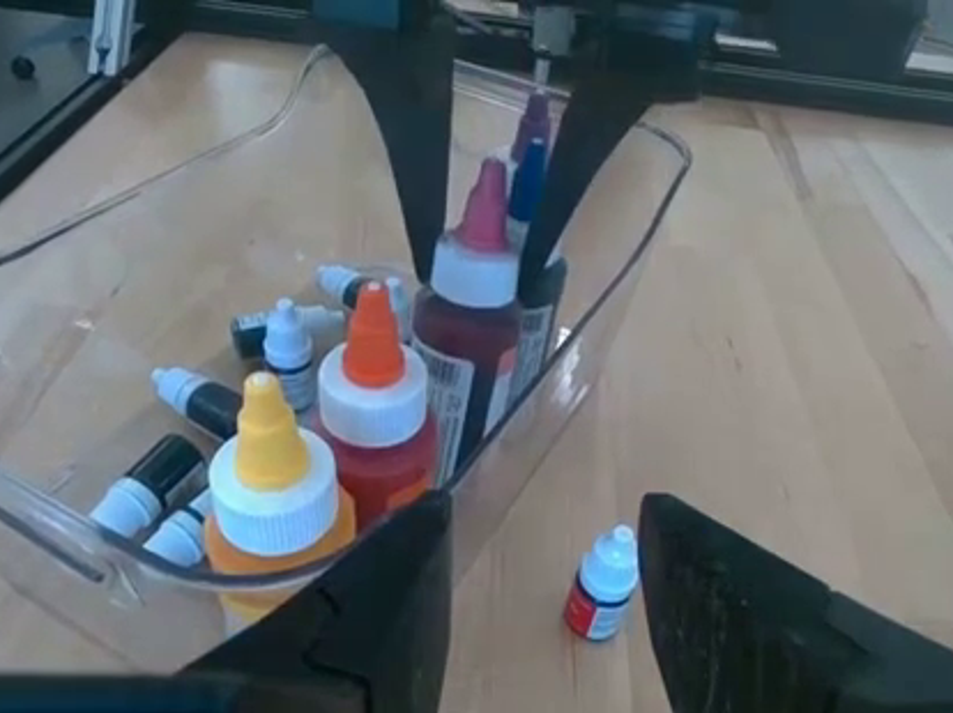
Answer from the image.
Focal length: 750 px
Where does the small bottle near (606, 583) lie vertically with respect to the gripper's line of approach, according to the wrist camera, in metres? Answer: 0.073 m down
Looking down from my wrist, is the yellow bottle near (279, 525) off to my left? True or false? Answer: true
Is the small bottle near (606, 583) positioned to the left or right of the gripper in this frame? Answer: right
How much further along its pointing direction must the tool tip go to reach the level of the small bottle near (606, 583), in metres? Answer: 0.099 m
